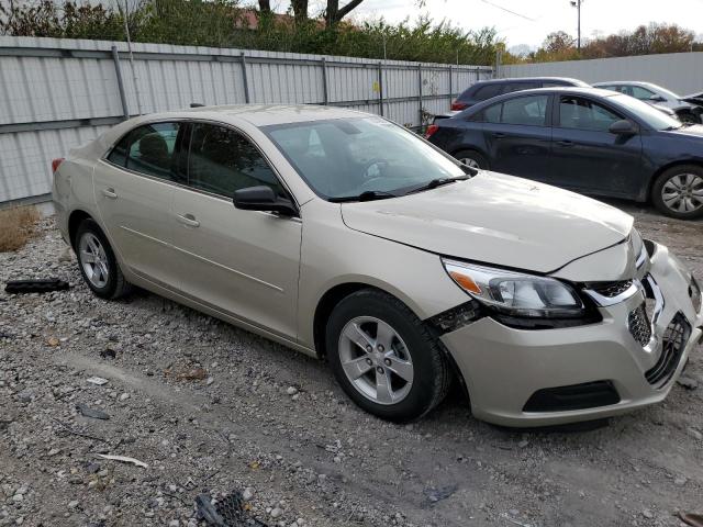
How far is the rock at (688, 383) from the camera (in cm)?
328.1
